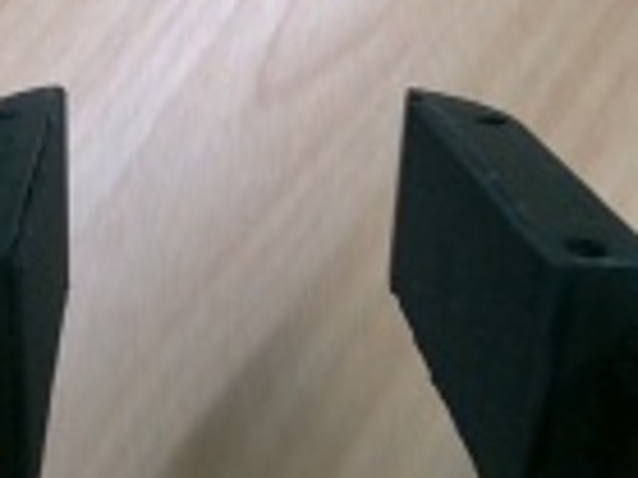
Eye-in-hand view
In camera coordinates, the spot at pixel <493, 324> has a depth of 0.09 m.
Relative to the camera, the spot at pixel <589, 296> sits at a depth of 0.08 m.
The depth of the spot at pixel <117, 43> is 0.16 m.
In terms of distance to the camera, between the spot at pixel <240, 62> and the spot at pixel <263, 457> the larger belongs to the spot at pixel <240, 62>.
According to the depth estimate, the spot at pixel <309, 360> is 0.14 m from the camera.
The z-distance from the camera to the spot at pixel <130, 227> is 0.14 m.
